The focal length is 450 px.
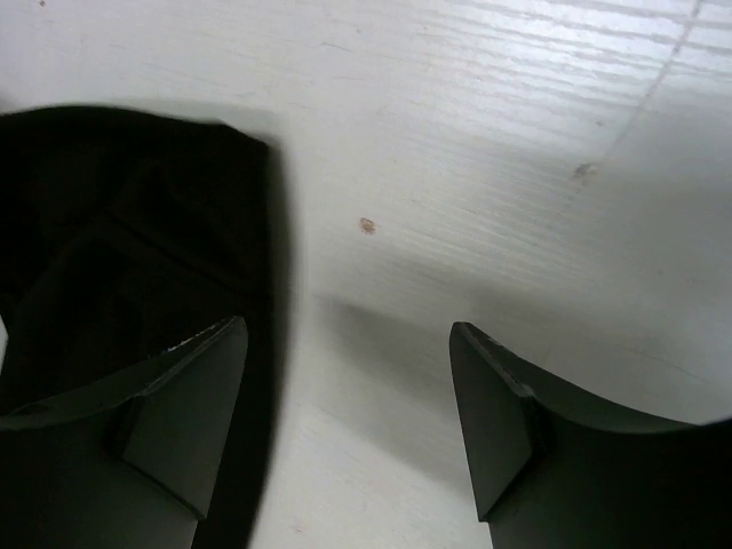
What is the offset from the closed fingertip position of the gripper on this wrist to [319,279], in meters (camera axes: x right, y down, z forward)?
(-0.013, -0.017, 0.038)

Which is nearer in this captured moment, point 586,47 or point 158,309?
point 586,47

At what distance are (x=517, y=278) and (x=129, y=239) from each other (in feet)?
0.609

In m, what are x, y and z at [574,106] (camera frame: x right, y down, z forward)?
(0.059, -0.049, 0.126)

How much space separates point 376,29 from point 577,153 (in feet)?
0.250

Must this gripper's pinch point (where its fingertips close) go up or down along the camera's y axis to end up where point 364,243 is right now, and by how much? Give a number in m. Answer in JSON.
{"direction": "up", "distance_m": 0.031}

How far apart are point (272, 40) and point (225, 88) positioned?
0.030 meters

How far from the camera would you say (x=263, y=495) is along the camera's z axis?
0.250 m

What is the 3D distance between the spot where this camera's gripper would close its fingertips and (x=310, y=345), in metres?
0.057

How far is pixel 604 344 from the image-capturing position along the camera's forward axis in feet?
0.457

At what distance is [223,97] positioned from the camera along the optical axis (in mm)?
186

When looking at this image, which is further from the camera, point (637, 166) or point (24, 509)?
point (637, 166)

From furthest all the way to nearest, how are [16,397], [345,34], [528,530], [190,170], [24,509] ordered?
[16,397] > [190,170] > [345,34] > [528,530] > [24,509]

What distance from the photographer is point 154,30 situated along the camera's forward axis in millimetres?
194

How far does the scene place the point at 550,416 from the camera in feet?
0.238

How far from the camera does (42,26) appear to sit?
229 mm

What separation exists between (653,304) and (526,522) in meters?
0.082

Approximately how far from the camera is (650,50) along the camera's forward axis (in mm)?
115

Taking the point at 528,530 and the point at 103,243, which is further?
the point at 103,243

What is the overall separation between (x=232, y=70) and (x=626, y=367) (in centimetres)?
18.0

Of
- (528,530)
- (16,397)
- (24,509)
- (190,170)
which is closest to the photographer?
(24,509)

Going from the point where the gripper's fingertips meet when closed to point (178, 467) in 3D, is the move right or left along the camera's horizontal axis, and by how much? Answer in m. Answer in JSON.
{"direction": "left", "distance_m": 0.035}

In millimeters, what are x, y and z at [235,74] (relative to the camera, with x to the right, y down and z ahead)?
(-53, -83, 180)

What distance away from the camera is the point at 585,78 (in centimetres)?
12.3

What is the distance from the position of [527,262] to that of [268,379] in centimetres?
13.5

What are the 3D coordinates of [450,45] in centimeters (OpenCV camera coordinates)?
(2.6, -7.2, 13.8)

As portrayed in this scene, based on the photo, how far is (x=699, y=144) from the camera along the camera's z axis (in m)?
0.117
